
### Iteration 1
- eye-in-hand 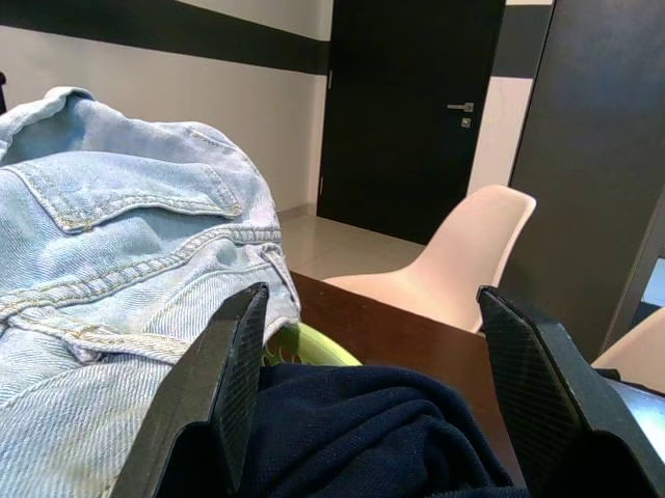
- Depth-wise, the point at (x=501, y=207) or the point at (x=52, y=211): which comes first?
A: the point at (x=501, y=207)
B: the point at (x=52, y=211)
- B: the point at (x=52, y=211)
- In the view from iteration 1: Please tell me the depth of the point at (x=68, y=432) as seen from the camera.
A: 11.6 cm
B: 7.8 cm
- A: 11.6 cm
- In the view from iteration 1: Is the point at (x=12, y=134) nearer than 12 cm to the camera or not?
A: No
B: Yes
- A: No

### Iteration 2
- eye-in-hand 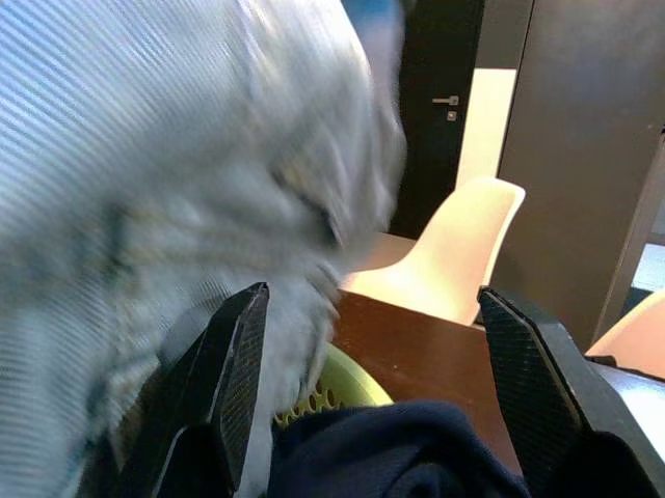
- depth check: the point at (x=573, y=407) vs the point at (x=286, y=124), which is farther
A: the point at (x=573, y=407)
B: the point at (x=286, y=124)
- B: the point at (x=286, y=124)
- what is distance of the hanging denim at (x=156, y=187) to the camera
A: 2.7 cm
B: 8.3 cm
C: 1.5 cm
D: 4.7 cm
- B: 8.3 cm
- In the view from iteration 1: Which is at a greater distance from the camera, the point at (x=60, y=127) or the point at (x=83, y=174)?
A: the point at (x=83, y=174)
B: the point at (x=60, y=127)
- B: the point at (x=60, y=127)
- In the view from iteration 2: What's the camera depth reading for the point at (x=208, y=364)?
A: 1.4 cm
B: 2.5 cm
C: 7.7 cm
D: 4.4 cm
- C: 7.7 cm
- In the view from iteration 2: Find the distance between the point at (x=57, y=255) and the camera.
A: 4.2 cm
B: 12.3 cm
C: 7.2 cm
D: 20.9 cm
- C: 7.2 cm
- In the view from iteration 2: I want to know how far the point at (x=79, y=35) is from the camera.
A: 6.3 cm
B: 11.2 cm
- A: 6.3 cm
